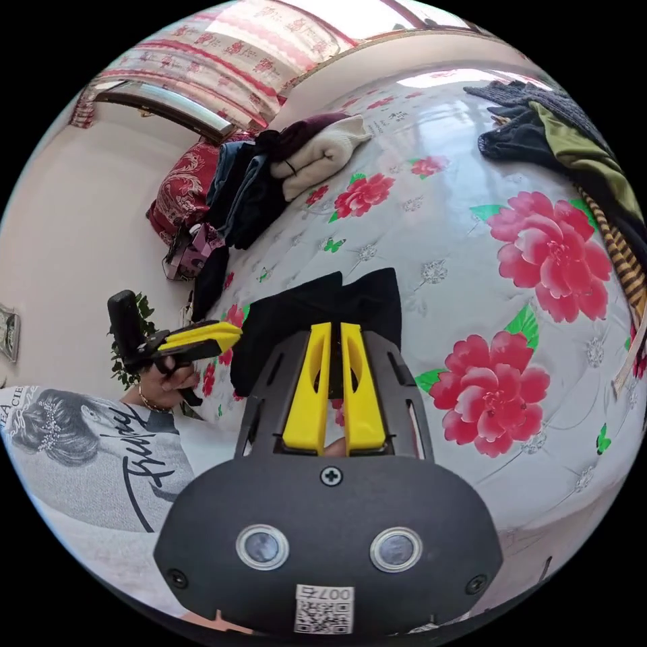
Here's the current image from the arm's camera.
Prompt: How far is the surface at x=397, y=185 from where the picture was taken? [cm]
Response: That's 33.3 centimeters.

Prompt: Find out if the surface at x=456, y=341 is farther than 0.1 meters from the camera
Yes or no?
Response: yes

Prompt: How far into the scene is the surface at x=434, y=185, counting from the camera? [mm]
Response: That's 272 millimeters.

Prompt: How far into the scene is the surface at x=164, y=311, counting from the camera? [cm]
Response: I'd estimate 116.0 centimeters.

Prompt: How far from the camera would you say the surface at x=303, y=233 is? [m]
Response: 0.514 meters or so.

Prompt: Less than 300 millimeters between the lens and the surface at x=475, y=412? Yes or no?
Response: yes

